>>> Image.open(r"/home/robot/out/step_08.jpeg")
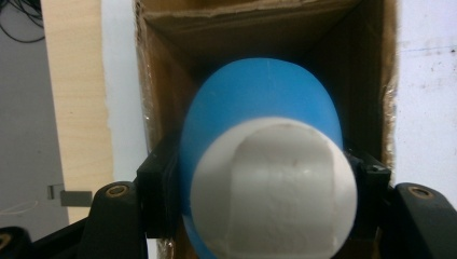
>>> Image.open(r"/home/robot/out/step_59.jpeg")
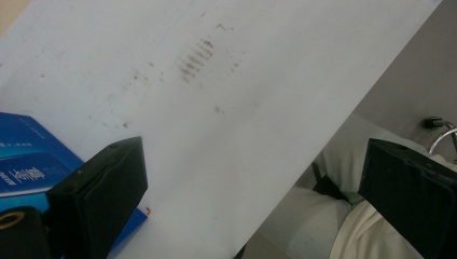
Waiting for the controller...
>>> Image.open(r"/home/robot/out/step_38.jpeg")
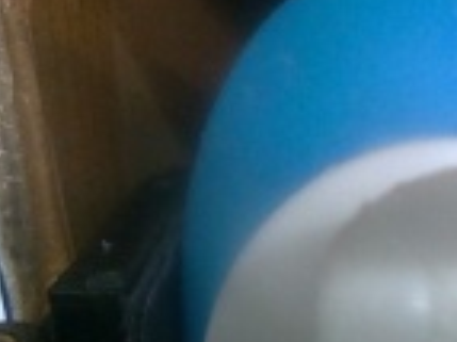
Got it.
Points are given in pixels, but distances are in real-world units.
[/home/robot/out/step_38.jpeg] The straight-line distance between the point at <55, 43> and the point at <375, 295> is 2 in.
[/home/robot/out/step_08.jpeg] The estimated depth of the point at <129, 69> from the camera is 11 in.
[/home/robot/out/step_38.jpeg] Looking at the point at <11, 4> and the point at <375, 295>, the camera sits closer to the point at <375, 295>.
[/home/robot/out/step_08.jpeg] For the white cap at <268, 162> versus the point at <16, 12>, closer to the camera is the white cap at <268, 162>.
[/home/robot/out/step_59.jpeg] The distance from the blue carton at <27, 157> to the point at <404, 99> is 49 in.
